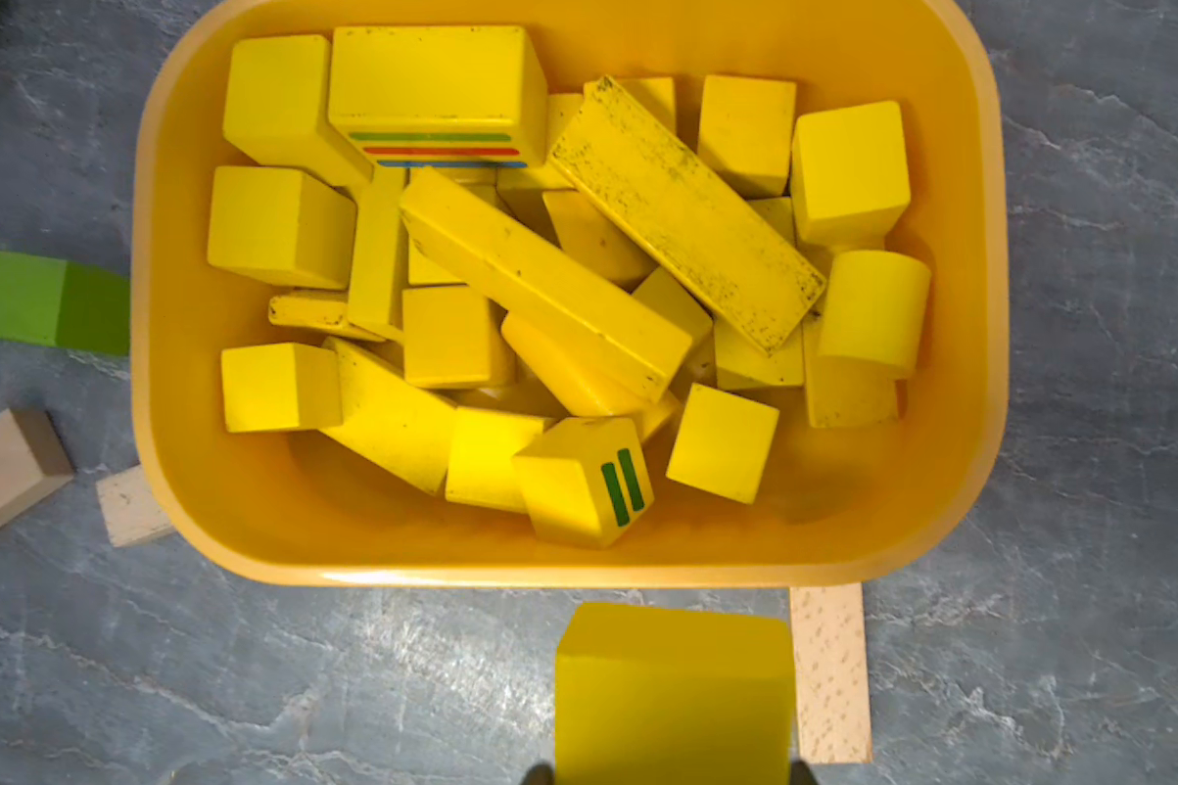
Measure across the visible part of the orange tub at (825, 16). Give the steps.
True size ~ 24.6 cm
Edges: (133, 276), (1006, 260)
Size in the image = sqrt((1006 - 133)**2 + (276 - 260)**2) = 873 px
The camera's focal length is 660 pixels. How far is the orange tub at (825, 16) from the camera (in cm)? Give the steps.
Distance from the camera = focal length * true size / size in the image = 660 * 24.6 / 873 = 18.6 cm
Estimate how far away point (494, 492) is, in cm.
22.0
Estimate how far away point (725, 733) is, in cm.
8.2
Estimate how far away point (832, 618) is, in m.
0.226
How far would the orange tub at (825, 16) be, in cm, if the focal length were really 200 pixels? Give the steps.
Distance from the camera = focal length * true size / size in the image = 200 * 24.6 / 873 = 5.6 cm
